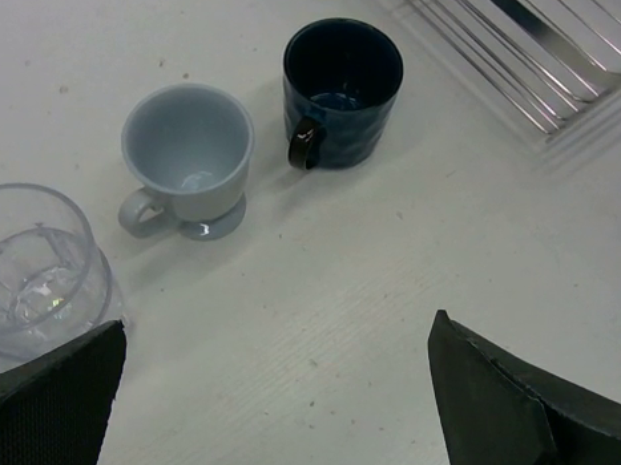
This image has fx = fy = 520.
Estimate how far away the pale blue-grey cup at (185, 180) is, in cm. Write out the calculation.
Actual size ≈ 11.2 cm
Edge pixels: (183, 234), (190, 84)
Size in the image = sqrt((190 - 183)^2 + (234 - 84)^2) = 150 px
Distance from the camera = focal length * actual size / size in the image = 520 * 11.2 / 150 = 38.8 cm
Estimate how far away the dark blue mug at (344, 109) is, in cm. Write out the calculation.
Actual size ≈ 11.2 cm
Edge pixels: (341, 18), (346, 166)
Size in the image = sqrt((346 - 341)^2 + (166 - 18)^2) = 148 px
Distance from the camera = focal length * actual size / size in the image = 520 * 11.2 / 148 = 39.4 cm
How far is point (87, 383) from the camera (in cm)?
12.2
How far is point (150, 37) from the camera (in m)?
0.482
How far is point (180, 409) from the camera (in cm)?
36.4
